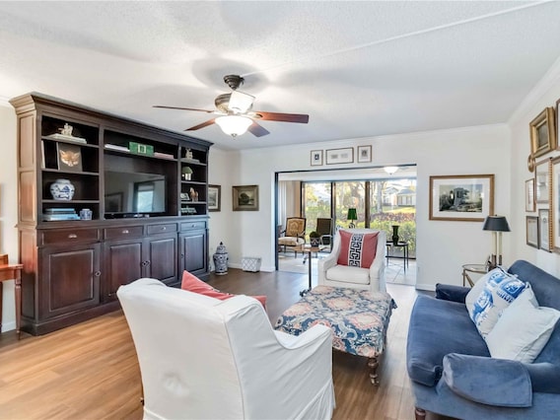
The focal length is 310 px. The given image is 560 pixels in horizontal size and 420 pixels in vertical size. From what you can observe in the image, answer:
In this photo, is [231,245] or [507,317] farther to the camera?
[231,245]

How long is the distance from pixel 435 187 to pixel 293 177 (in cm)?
444

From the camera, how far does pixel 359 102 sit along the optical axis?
3250mm

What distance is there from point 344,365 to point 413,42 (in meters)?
2.51

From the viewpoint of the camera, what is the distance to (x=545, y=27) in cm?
185

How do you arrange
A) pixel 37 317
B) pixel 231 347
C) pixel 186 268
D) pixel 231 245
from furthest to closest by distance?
pixel 231 245 > pixel 186 268 > pixel 37 317 > pixel 231 347

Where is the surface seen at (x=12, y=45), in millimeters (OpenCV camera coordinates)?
(-1864, -1145, 2211)

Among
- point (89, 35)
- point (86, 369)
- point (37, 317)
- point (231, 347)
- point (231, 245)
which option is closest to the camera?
point (231, 347)

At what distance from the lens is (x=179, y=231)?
475 cm

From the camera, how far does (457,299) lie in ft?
9.08

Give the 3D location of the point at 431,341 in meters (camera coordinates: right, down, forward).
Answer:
(0.97, 0.84, 1.92)

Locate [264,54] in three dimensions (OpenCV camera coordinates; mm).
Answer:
(-109, -1136, 2245)

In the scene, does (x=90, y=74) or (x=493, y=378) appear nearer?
(x=493, y=378)

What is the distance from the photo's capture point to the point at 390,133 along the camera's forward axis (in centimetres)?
470

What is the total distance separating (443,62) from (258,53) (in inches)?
56.1

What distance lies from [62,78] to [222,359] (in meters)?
2.84

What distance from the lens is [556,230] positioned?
93.2 inches

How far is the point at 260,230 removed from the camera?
6133 mm

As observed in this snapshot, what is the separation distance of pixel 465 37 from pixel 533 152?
1749 mm

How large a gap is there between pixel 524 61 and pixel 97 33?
10.1 feet

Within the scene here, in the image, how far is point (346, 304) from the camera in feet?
8.86

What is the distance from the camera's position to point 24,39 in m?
2.13

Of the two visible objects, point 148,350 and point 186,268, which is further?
point 186,268
